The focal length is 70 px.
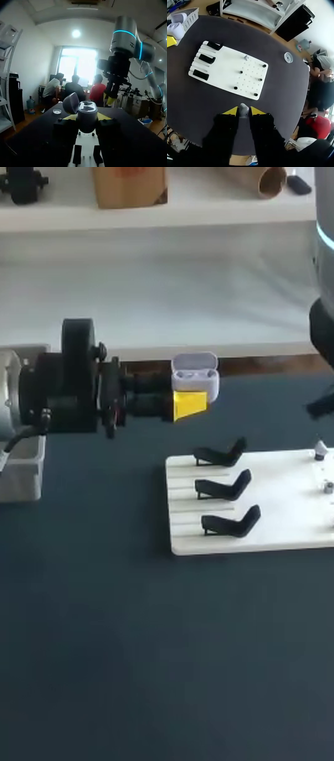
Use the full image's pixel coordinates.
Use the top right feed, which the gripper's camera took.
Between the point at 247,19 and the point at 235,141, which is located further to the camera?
the point at 247,19

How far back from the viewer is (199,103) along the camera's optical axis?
0.221 meters

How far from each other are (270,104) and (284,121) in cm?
15.0

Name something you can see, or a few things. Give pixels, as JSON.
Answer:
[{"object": "pale earbud", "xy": [243, 109]}]

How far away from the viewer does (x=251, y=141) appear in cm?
27.8

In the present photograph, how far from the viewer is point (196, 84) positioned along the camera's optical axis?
221 mm

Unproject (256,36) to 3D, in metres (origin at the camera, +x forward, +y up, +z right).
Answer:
(0.305, 0.229, 0.031)

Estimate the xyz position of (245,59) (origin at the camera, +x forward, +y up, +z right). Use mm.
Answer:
(249, 85, -18)

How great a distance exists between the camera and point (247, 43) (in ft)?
0.948

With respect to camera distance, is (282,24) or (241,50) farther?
(282,24)

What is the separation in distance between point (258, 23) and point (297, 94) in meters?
1.381

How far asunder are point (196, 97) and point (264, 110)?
282 millimetres

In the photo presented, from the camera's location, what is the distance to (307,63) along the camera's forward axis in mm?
1542

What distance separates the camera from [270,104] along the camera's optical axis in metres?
0.309

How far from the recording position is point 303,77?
15.79 inches

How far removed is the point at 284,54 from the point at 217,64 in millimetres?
342

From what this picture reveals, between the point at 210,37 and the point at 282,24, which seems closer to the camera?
the point at 210,37

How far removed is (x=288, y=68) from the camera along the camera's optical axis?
1.159ft
